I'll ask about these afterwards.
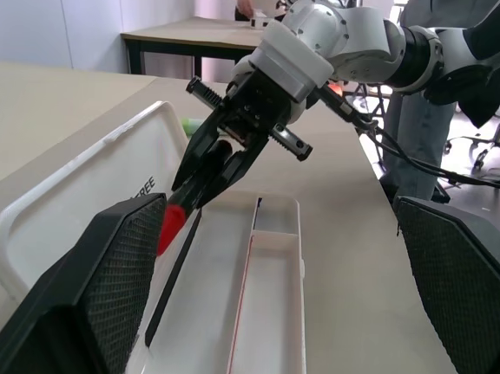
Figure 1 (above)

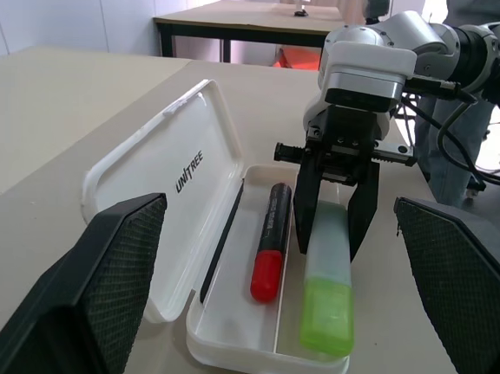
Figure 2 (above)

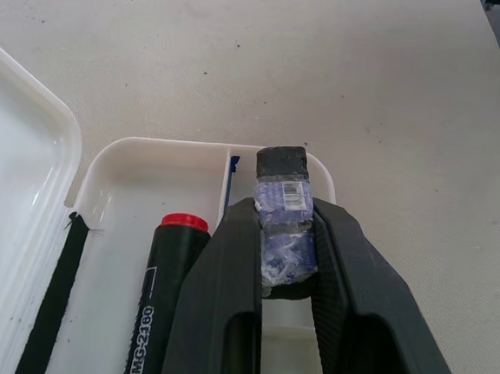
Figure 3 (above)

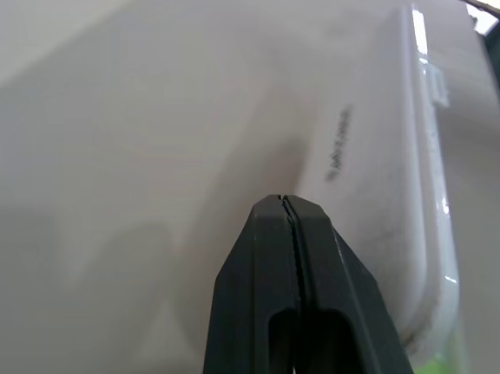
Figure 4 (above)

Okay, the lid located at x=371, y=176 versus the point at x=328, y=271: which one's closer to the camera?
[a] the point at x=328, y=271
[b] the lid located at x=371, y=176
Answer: a
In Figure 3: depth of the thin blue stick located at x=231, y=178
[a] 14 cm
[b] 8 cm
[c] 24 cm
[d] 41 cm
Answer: a
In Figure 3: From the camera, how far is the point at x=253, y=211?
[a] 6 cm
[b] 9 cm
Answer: b
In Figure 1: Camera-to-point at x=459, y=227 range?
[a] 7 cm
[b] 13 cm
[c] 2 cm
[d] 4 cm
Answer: a
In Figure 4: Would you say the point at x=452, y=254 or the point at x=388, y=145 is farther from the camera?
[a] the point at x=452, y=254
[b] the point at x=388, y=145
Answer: b
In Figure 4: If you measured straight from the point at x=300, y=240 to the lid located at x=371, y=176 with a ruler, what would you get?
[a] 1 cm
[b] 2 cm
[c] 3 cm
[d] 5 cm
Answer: d
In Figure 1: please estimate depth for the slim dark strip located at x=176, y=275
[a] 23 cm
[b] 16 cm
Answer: a
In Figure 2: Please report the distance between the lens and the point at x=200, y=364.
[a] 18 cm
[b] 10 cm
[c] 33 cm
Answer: a
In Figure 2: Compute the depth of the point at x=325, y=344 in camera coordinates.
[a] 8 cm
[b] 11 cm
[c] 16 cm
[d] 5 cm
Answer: c
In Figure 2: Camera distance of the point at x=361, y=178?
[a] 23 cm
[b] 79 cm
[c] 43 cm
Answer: a
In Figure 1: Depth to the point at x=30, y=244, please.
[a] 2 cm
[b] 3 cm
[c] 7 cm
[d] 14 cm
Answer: d
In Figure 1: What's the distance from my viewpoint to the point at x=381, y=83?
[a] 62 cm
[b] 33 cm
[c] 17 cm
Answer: b
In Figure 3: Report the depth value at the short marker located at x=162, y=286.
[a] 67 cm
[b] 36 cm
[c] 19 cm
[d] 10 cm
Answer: d
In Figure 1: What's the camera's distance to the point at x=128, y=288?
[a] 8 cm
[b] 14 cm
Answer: a
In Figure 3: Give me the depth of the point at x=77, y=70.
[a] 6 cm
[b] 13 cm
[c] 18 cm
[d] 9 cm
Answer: c
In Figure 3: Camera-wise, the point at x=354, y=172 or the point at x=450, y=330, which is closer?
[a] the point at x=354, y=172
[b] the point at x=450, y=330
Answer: b
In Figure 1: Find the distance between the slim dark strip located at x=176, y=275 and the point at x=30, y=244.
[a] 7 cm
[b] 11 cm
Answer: b
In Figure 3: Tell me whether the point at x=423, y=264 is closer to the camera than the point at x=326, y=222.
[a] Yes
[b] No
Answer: b
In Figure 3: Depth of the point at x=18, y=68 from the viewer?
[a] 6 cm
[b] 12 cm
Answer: b
